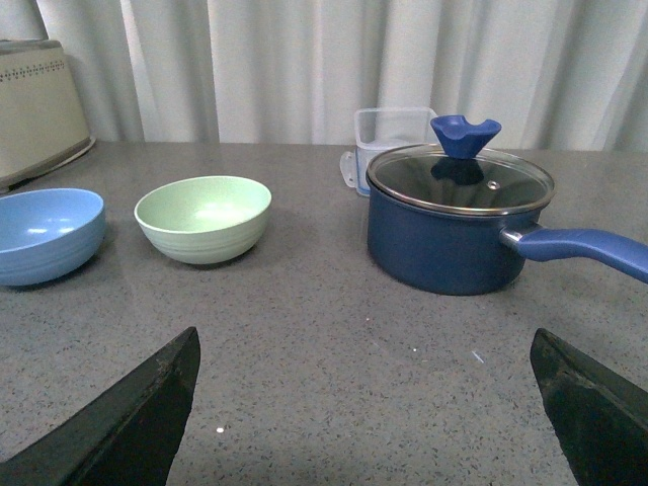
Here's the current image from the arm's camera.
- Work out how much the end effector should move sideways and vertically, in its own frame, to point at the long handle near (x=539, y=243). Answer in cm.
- 14.9 cm to the right and 7.5 cm down.
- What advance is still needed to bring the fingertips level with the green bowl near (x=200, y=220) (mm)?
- 342 mm.
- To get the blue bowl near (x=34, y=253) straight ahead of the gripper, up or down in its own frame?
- Down.
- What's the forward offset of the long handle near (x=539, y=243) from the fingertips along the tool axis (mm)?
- 182 mm.
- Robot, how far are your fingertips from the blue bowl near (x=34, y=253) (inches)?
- 13.7 in.
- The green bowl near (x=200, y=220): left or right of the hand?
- Left.
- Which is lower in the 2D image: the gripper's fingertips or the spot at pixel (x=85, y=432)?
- The spot at pixel (x=85, y=432).
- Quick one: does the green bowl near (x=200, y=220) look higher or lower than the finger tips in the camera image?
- Higher.
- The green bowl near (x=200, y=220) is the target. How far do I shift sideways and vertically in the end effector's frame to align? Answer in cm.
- 15.2 cm to the left and 13.6 cm down.
